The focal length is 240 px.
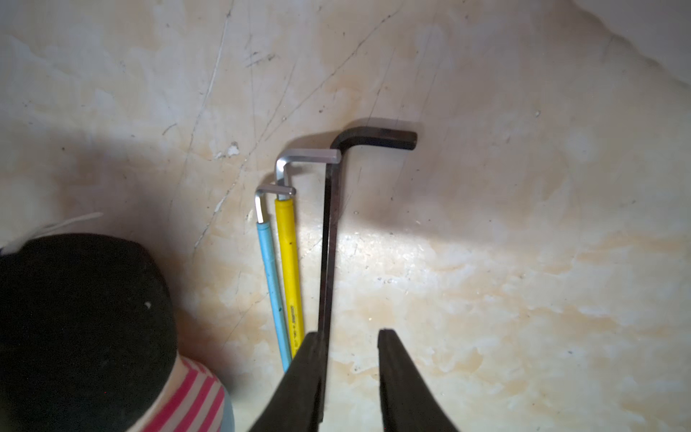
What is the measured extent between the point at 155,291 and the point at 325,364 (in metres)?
0.11

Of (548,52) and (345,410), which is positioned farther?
(345,410)

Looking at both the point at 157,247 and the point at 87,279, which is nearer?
the point at 87,279

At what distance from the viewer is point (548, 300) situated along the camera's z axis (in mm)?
143

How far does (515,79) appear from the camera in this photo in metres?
0.11

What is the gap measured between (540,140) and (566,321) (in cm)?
10.6

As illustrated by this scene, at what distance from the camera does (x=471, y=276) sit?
0.14 m

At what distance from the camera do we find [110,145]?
13.5 centimetres

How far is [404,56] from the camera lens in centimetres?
11.0

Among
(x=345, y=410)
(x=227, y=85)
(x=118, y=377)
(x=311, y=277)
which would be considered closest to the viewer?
(x=118, y=377)

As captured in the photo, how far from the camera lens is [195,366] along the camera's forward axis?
0.530 ft

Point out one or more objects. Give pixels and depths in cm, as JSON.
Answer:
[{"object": "yellow hex key", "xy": [290, 261], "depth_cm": 14.0}, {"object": "black hex key", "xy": [327, 243], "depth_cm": 13.6}]

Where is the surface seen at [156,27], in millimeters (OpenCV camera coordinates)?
(-91, -82, 115)

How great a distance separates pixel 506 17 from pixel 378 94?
6.0cm

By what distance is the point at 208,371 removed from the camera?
16.9 cm

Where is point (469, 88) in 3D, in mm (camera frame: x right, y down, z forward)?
(57, -54, 112)

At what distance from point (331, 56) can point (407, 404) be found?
0.13 metres

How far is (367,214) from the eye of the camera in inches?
5.30
